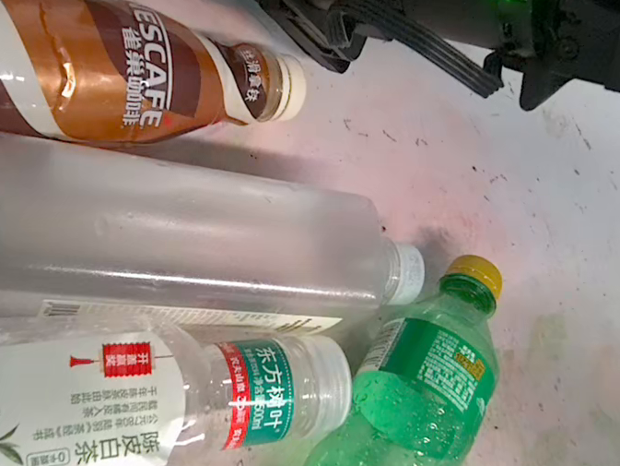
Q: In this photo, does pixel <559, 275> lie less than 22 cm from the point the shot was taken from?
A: nope
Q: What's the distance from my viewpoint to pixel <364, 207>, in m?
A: 0.295 m
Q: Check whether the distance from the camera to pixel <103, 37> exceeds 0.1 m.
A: yep
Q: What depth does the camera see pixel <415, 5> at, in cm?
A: 23.0 cm
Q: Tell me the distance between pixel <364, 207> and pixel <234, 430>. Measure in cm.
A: 11.4 cm
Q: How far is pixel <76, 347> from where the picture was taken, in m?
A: 0.202 m
